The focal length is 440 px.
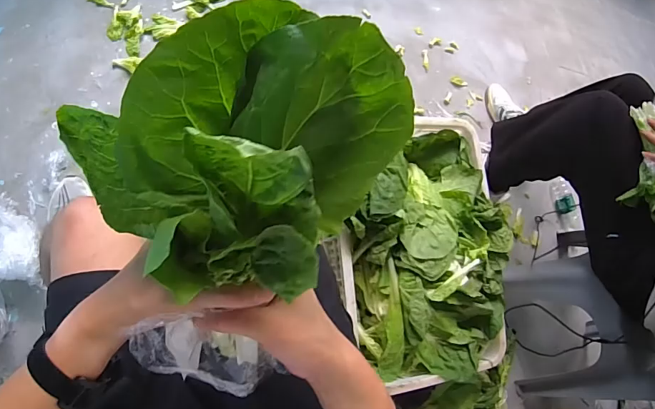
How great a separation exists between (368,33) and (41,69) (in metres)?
1.080

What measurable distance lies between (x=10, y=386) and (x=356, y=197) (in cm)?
29.1

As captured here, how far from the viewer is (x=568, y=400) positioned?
1128 mm

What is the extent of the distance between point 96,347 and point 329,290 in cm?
28.3

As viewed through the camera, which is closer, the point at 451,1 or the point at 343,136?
the point at 343,136

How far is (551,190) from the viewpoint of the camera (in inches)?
54.21

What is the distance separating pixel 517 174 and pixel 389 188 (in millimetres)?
532

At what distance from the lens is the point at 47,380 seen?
25.7 cm

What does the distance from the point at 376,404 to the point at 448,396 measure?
0.736 metres

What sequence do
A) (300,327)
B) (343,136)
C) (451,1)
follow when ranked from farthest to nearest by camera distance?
(451,1) > (300,327) > (343,136)

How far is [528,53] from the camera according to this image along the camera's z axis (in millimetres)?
1495

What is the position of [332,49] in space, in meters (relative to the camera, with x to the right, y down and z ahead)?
(0.005, -0.075, 0.206)

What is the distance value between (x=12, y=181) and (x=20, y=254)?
0.247 metres

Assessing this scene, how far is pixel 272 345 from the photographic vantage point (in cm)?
31.0

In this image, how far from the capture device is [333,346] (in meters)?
0.330

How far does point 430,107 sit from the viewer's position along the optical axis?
1.278 m

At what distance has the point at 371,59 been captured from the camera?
8.62 inches

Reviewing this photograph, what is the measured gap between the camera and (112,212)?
0.942 feet

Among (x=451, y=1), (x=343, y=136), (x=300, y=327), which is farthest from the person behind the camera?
(x=451, y=1)

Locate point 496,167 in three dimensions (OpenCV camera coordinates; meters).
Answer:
(0.463, -0.102, 1.131)

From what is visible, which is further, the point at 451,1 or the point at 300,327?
the point at 451,1

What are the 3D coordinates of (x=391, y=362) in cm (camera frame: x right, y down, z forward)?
(12.8, 29.3, 78.7)
